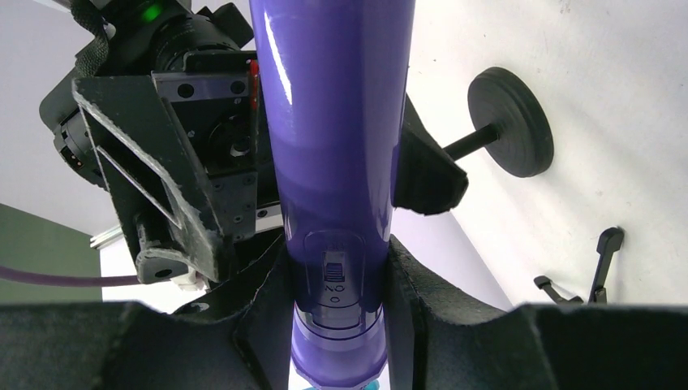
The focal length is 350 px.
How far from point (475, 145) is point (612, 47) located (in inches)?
5.96

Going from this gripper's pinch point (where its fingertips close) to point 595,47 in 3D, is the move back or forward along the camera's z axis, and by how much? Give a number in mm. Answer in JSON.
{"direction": "forward", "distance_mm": 59}

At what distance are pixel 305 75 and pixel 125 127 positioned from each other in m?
0.062

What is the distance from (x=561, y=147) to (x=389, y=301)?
255mm

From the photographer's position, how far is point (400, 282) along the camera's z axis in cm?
9.4

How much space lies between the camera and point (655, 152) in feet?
0.668

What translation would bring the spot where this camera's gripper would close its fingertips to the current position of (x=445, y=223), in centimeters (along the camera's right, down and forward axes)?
(22.2, 3.8, 65.2)

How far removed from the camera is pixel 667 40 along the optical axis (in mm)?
166

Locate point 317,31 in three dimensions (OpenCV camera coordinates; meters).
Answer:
(-0.006, -0.032, 0.067)

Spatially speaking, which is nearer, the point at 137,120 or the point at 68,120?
the point at 137,120

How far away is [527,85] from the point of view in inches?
11.69

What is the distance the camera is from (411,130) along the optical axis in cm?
12.7

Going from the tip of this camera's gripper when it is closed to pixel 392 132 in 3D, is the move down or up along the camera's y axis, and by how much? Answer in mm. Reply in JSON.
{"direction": "up", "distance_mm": 34}

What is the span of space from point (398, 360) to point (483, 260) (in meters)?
0.708

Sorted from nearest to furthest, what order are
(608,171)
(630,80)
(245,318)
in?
(245,318)
(630,80)
(608,171)

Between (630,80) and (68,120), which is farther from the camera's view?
(630,80)

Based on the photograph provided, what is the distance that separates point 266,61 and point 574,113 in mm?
260

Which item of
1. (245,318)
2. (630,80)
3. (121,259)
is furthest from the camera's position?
(121,259)

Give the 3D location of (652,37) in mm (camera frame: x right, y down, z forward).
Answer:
(150, -79, 172)

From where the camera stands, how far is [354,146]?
0.082 metres

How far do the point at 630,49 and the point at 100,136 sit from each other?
0.253 metres

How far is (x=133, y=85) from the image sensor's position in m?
0.112

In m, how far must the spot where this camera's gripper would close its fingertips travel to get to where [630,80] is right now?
0.188

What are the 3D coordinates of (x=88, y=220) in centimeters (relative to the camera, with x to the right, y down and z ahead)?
(-66.4, 5.7, 88.6)

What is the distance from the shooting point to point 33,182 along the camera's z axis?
0.792 m

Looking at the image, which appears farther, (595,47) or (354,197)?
(595,47)

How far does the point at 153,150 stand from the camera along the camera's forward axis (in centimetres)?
9.7
